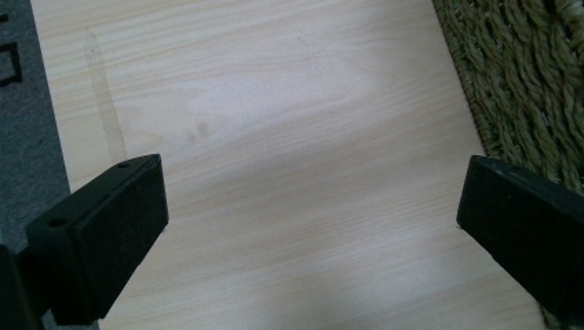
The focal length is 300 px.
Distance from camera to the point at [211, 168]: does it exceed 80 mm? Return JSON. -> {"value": true}
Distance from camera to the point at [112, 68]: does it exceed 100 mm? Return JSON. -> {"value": true}
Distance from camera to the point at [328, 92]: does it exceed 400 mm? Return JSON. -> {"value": false}
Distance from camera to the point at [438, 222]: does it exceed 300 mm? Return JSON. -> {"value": false}
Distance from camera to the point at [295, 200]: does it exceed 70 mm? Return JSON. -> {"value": true}
